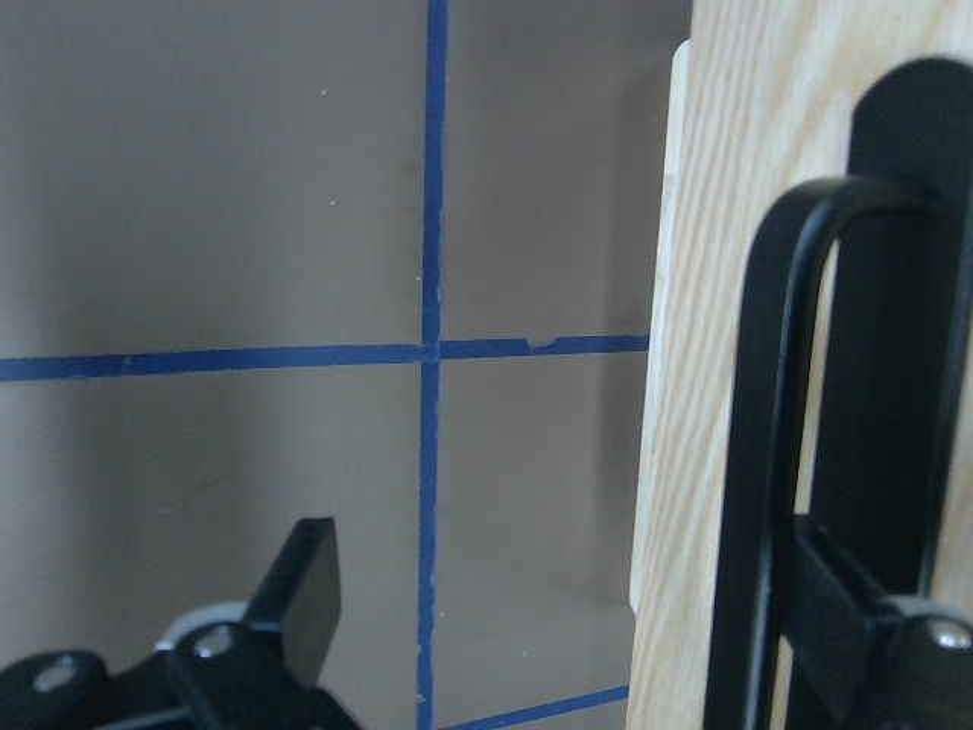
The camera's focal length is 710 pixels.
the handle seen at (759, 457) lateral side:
right
